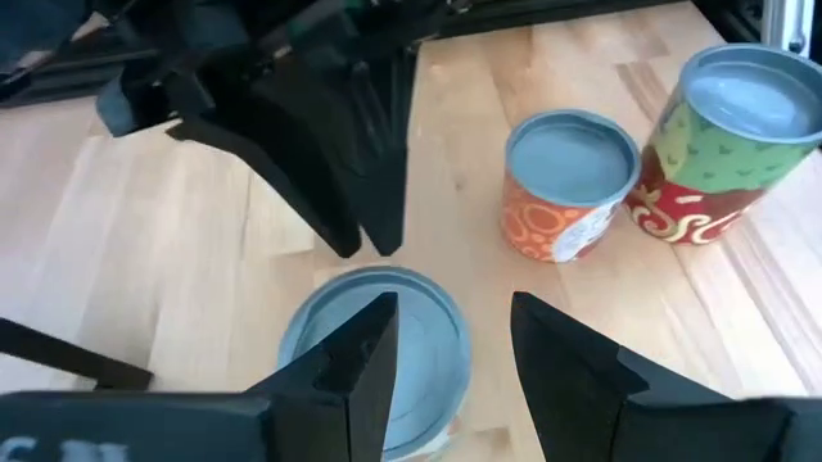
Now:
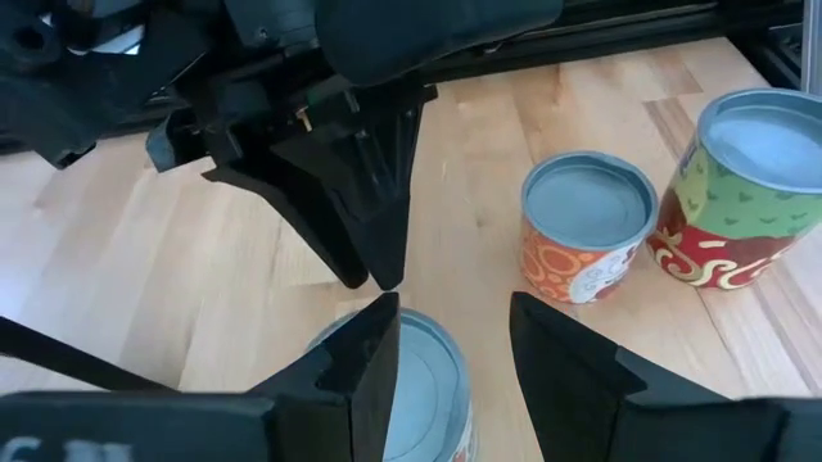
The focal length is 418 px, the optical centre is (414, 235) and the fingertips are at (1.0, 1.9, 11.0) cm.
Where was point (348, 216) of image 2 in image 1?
[342, 168]
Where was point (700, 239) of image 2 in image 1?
[678, 194]
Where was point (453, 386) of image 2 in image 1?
[451, 346]
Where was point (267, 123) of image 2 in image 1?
[242, 71]
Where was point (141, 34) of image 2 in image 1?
out of view
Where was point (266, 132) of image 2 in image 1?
[241, 81]
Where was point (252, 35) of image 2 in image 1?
out of view
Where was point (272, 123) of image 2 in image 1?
[247, 71]
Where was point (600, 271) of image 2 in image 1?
[584, 228]
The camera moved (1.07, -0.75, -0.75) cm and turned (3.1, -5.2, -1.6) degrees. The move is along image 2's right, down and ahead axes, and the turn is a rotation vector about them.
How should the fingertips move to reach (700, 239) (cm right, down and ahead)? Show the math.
In image 1: (678, 194)
Lens distortion: small
With the camera's turn undone = (678, 194) rotated by (-3.1, 5.2, 1.6) degrees = (734, 223)
Disparity in x = 734 - 700 = 34 px
Pixels from centre = 734 - 414 = 320 px
Depth = (focal length × move right - pixels from centre × move ahead) / disparity = (418 × 1.07 - 320 × (-0.75)) / 34 = (447.26 - (-240)) / 34 = 687.26 / 34 = 20.2 cm
Right of the camera ≈ 14.0 cm
Down from the camera ≈ 0.2 cm
Offset = (right, down, depth) - fingertips = (14.0, 0.2, 20.2) - (1.0, 1.9, 11.0) = (13.0, -1.7, 9.2) cm
Between the fingers? no
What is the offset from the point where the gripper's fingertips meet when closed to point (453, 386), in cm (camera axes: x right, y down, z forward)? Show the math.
In image 1: (451, 346)
Lens distortion: small
With the camera's turn undone = (451, 346) rotated by (-3.1, 5.2, 1.6) degrees = (487, 374)
Disparity in x = 487 - 453 = 34 px
Pixels from centre = 487 - 414 = 73 px
Depth = (focal length × move right - pixels from centre × move ahead) / disparity = (418 × 1.07 - 73 × (-0.75)) / 34 = (447.26 - (-54.75)) / 34 = 502.01 / 34 = 14.8 cm
Right of the camera = (x - centre x) × depth / focal length = (453 - 414) × 14.8 / 418 = 1.4 cm
Down from the camera = (y - centre y) × depth / focal length = (386 - 235) × 14.8 / 418 = 5.3 cm
Offset = (right, down, depth) - fingertips = (1.4, 5.3, 14.8) - (1.0, 1.9, 11.0) = (0.4, 3.4, 3.8) cm
Between the fingers? no
